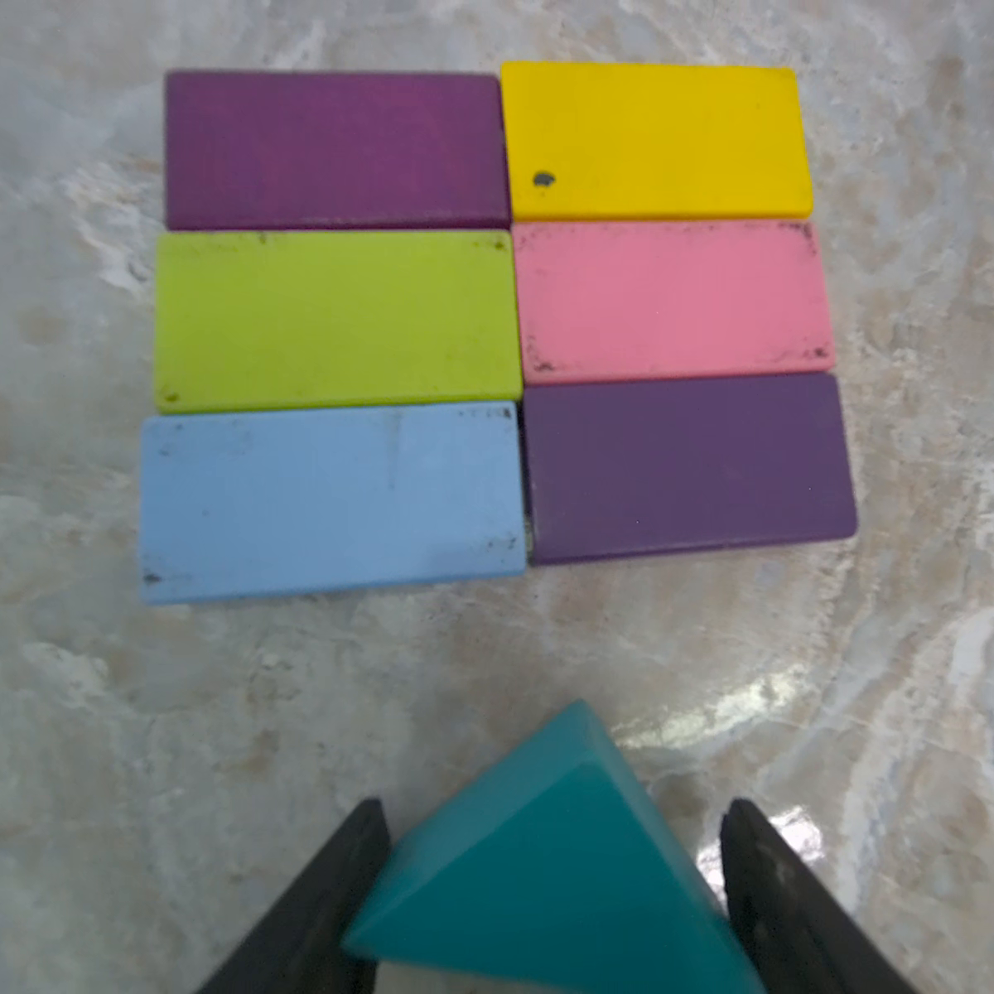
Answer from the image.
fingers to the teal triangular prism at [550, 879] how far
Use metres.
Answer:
It's 0.025 m.
